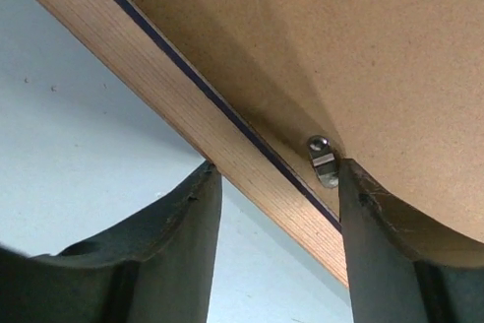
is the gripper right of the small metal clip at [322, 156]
Nope.
